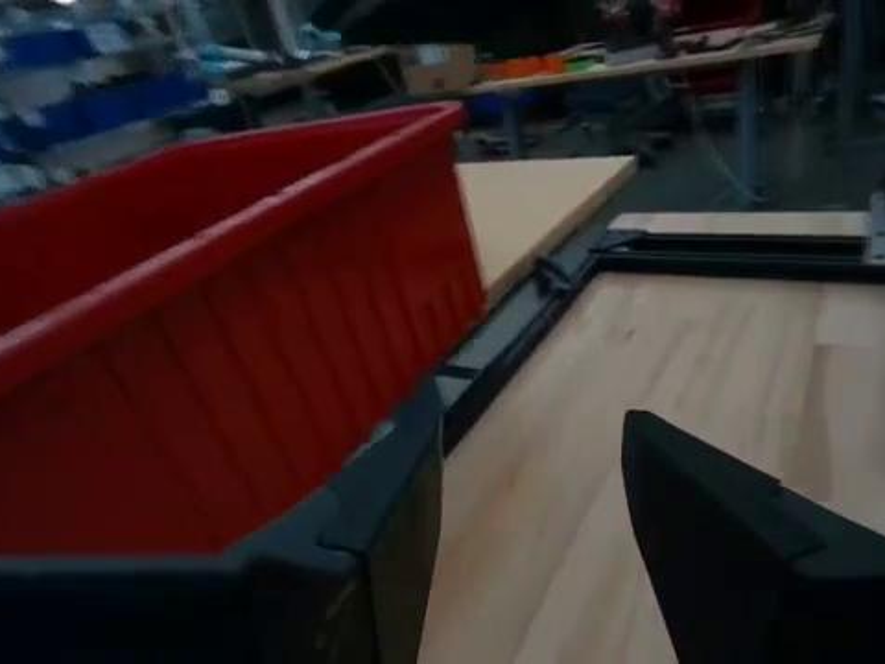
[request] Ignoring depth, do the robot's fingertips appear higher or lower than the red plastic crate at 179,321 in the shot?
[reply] Lower
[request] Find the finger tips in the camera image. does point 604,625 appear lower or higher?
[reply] Lower
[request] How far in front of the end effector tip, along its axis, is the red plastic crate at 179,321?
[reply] 20.2 cm
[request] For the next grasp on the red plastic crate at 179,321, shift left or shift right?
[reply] Left
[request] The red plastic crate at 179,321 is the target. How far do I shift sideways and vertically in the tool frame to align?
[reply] 17.7 cm to the left / 4.4 cm down
